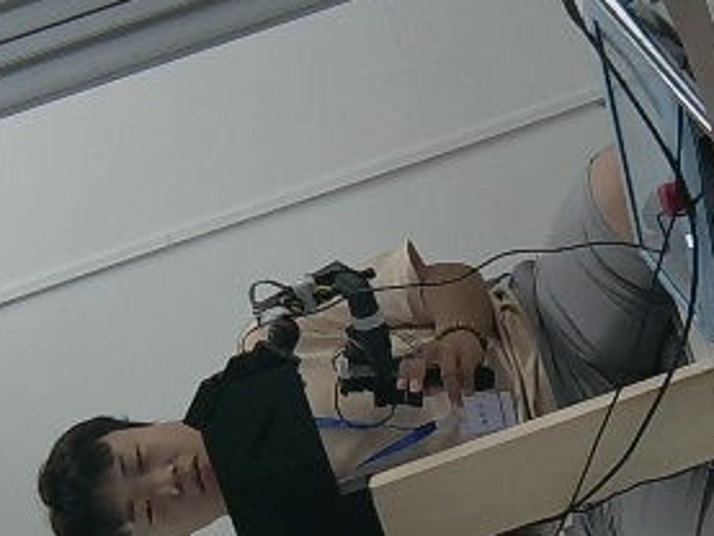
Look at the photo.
| depth at the surface at column 357, row 199 | 9 ft |
| the surface at column 308, row 457 depth (from camera) | 4 ft |
| the surface at column 207, row 274 depth value | 9 ft |
| the surface at column 640, row 503 distance to camera | 5 ft |
| lens-to-surface at column 601, row 217 distance | 5 ft |
